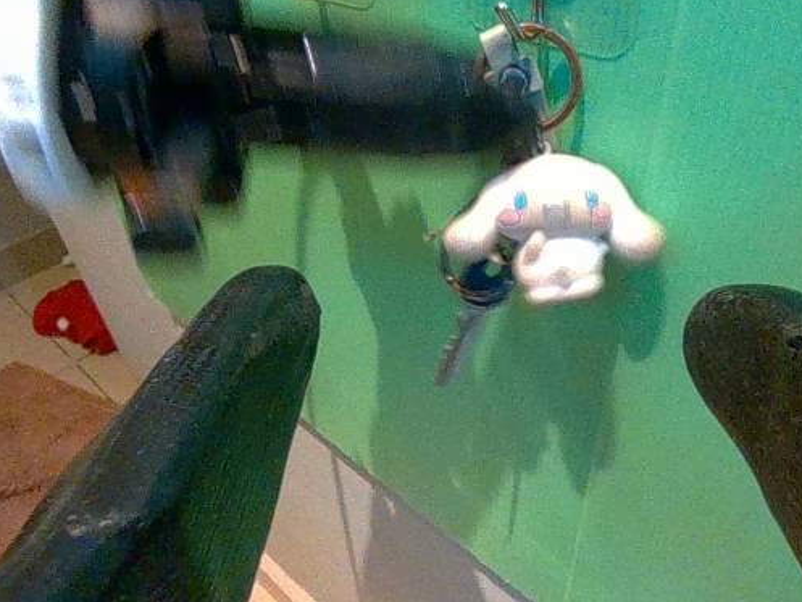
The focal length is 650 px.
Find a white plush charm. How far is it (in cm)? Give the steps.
Position in the image: (562, 205)
Edges: (499, 176), (599, 290)
Size in pixels = sqrt((599 - 499)^2 + (290 - 176)^2) = 152 px
Real size ≈ 3.5 cm
Distance from the camera = focal length * real size / size in pixels = 650 * 3.5 / 152 = 15.0 cm
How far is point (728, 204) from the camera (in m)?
0.144
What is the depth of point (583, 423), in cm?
21.0
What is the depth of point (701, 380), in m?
0.099
